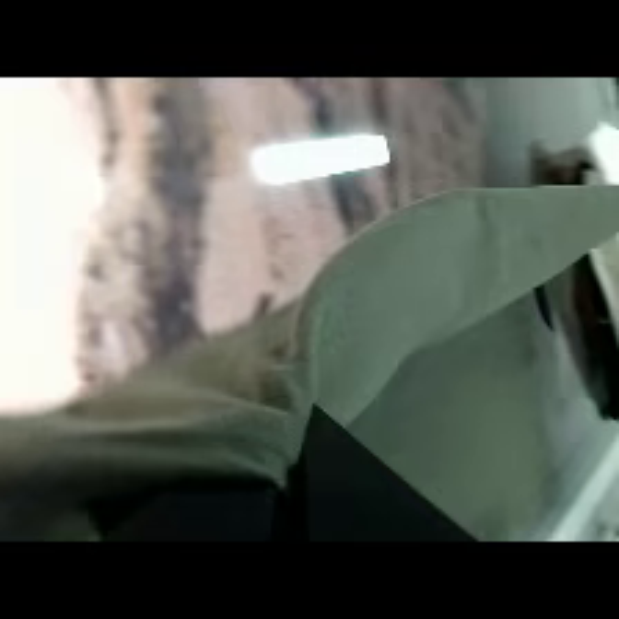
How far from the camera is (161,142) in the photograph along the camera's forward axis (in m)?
0.383

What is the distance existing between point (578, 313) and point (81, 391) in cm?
67.2

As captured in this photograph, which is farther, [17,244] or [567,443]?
[567,443]

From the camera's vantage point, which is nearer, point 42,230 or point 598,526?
point 42,230

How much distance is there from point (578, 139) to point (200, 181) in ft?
2.168

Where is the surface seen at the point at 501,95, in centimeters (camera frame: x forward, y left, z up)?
(71.6, -23.0, 24.2)

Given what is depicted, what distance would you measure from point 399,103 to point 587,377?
456 mm

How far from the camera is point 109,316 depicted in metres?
0.349

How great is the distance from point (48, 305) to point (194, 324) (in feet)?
0.294

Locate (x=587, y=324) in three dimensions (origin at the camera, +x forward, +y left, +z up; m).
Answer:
(0.835, -0.376, -0.007)

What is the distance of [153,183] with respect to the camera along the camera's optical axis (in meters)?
0.376

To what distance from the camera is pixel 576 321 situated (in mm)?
813

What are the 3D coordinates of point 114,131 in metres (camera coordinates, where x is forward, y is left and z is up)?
(0.359, 0.094, 0.102)

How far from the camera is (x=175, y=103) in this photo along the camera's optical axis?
0.392m

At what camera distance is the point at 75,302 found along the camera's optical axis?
0.337 metres

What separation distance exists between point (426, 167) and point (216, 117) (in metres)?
0.248

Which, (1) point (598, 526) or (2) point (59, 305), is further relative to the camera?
(1) point (598, 526)

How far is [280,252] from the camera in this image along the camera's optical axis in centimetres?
44.8

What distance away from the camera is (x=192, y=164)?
1.308ft

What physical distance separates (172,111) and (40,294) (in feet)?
0.455

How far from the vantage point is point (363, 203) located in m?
0.522
